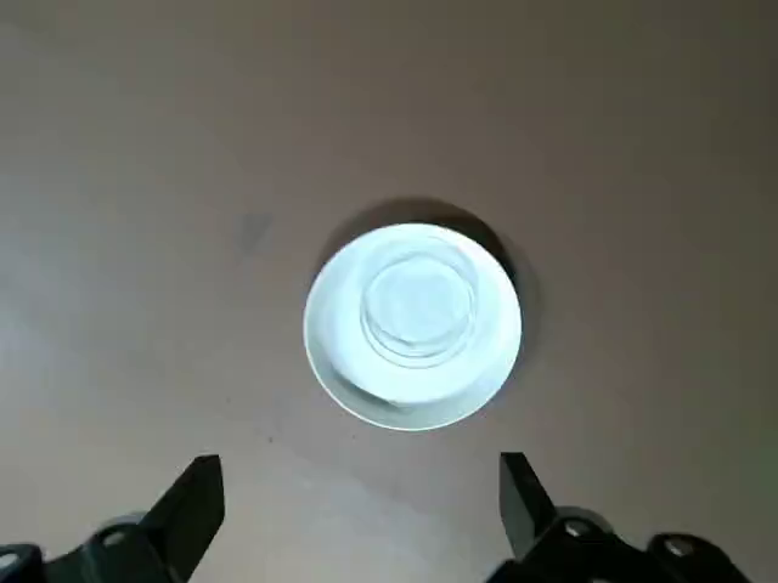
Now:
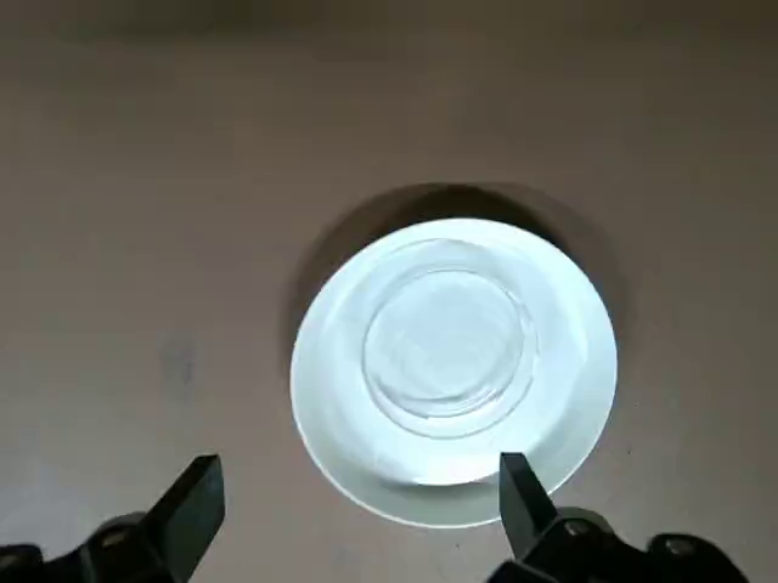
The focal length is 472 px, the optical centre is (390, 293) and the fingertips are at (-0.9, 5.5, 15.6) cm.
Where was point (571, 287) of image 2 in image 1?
[508, 306]
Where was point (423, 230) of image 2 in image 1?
[437, 231]
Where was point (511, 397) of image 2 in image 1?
[440, 358]
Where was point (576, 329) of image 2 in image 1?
[499, 335]
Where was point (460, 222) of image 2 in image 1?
[460, 236]
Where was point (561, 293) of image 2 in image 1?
[501, 306]
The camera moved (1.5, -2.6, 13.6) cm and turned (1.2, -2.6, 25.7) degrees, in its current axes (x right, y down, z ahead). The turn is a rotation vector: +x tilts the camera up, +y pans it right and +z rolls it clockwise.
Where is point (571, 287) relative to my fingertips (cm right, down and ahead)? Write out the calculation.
Match in image 1: (508, 306)
Lens distortion: small
Without the rotation = (508, 306) rotated by (-1.2, 2.6, -25.7) degrees = (526, 258)
Disparity in x = 526 - 571 = -45 px
Pixels from centre = 526 - 390 = 136 px
Depth = (focal length * move right - pixels from centre * move ahead) / disparity = (472 * 1.5 - 136 * 13.6) / (-45) = (708 - 1849.6) / (-45) = -1141.6 / (-45) = 25.4 cm
Right of the camera = (x - centre x) * depth / focal length = (571 - 390) * 25.4 / 472 = 9.7 cm
Down from the camera = (y - centre y) * depth / focal length = (287 - 293) * 25.4 / 472 = -0.3 cm
From the fingertips = (right, down, depth) - fingertips = (9.7, -0.3, 25.4) - (-0.9, 5.5, 15.6) = (10.6, -5.8, 9.8) cm
Between the fingers? no
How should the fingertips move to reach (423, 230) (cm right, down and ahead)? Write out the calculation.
Match in image 1: (437, 231)
Lens distortion: small
Without the rotation = (437, 231) rotated by (-1.2, 2.6, -25.7) degrees = (428, 221)
Disparity in y = 221 - 230 = -9 px, too small to triangulate
Depth by eye ≈ 24.7 cm
Right of the camera = (x - centre x) * depth / focal length = (423 - 390) * 24.7 / 472 = 1.7 cm
Down from the camera = (y - centre y) * depth / focal length = (230 - 293) * 24.7 / 472 = -3.3 cm
From the fingertips = (right, down, depth) - fingertips = (1.7, -3.3, 24.7) - (-0.9, 5.5, 15.6) = (2.6, -8.8, 9.1) cm
Between the fingers? no
